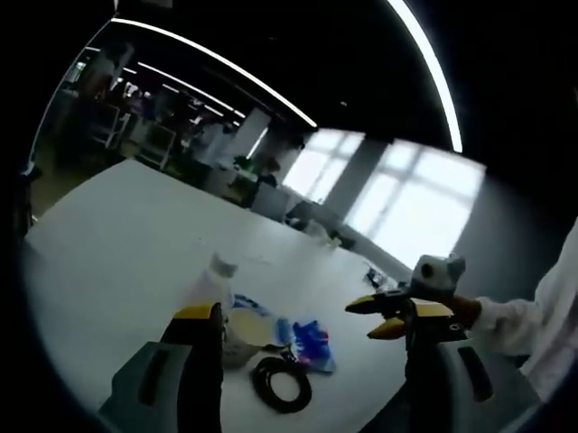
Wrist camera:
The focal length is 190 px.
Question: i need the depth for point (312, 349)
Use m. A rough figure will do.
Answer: 0.34 m.

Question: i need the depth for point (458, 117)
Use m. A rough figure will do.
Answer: 1.46 m.

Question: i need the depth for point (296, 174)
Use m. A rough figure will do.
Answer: 4.53 m.

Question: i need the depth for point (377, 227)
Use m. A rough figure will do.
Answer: 2.73 m.

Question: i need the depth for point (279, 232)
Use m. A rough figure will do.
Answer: 1.13 m.

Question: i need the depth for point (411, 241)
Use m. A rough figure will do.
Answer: 2.30 m.

